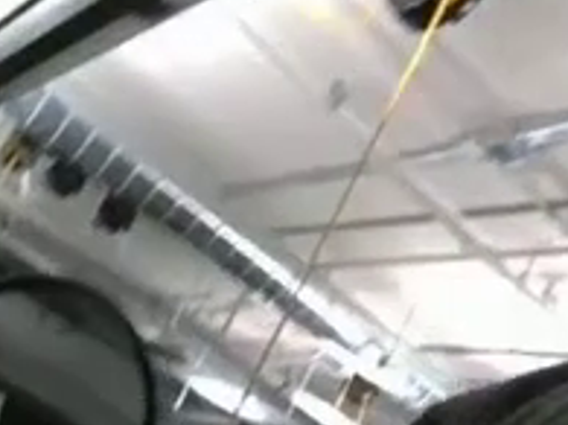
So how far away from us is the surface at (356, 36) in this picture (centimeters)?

335.6 cm

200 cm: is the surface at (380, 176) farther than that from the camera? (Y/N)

Y

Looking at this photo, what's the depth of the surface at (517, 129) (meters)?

3.402 m

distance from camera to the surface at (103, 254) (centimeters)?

510.9 cm

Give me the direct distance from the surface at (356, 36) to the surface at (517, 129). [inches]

26.2 in

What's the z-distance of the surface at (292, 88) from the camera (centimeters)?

380.6 cm

